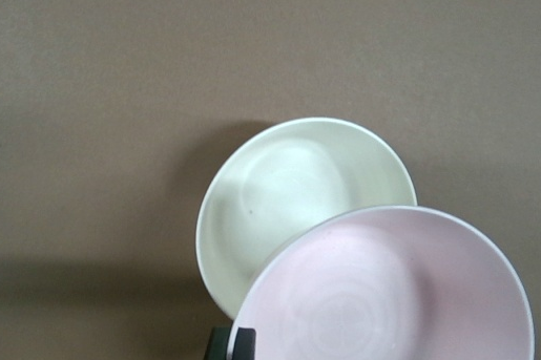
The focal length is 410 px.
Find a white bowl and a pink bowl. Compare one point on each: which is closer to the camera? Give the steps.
White bowl: at (288, 194), depth ~ 22.7 cm
Pink bowl: at (392, 326), depth ~ 18.3 cm
Compare the depths: 18.3 < 22.7
Answer: pink bowl
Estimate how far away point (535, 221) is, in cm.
28.5
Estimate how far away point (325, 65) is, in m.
0.23
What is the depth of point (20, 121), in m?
0.20
